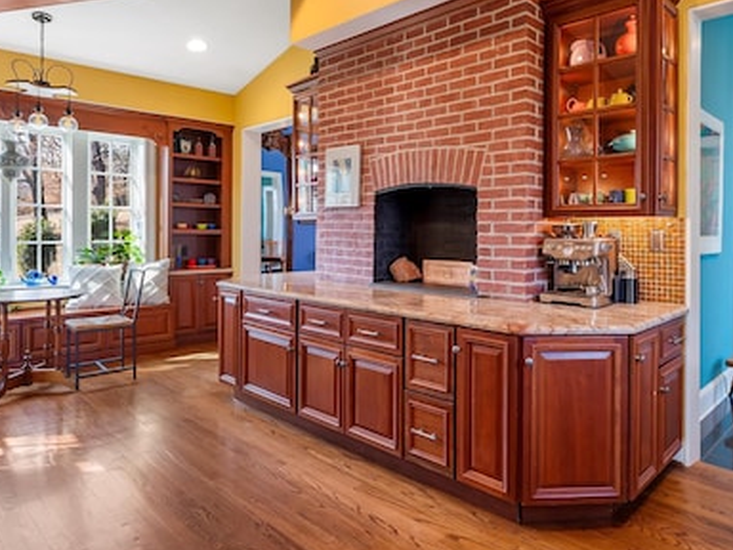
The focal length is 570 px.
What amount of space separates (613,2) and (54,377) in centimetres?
492

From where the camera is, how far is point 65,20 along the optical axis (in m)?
4.98

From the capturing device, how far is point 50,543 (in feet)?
7.99

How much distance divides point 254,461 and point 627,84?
2853 millimetres

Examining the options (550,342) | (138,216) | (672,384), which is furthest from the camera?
(138,216)

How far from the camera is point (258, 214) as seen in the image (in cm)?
697

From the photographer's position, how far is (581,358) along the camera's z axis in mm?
2326

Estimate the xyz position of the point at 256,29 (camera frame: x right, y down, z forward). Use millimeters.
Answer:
(-965, -2218, 5308)

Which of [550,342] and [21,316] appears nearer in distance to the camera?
[550,342]

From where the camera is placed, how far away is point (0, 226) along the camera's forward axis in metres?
5.79

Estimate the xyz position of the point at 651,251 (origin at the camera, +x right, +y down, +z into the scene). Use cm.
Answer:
(155, -13, 293)

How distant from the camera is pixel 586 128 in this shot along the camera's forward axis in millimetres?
2979

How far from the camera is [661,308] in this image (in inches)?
107

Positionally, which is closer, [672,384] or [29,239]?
[672,384]

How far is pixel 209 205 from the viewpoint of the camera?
269 inches

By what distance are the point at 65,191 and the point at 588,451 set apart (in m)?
5.68

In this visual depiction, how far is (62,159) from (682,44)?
18.7 ft

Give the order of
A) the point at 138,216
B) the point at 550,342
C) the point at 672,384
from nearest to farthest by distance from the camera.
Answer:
the point at 550,342
the point at 672,384
the point at 138,216

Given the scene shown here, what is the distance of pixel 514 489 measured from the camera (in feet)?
7.82

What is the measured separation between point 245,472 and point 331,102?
265cm

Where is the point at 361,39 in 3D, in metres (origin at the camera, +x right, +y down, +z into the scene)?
(-0.02, -1.62, 3.95)

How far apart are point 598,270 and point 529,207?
0.50 meters
